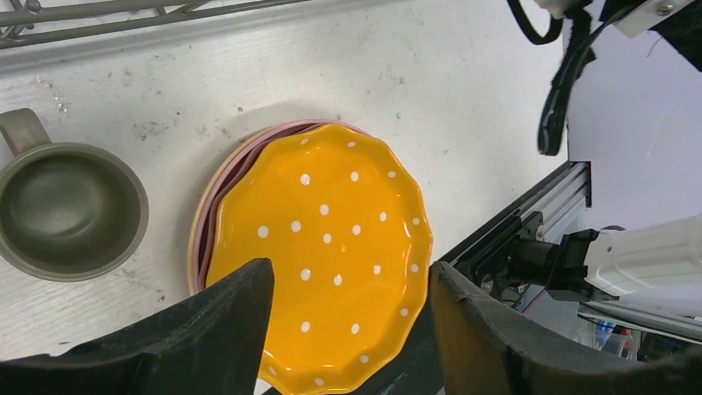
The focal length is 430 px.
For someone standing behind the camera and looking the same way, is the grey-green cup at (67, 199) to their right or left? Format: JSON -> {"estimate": "left"}
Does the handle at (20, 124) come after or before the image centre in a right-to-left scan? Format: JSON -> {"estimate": "after"}
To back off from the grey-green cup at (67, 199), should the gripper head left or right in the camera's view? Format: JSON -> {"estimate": "right"}
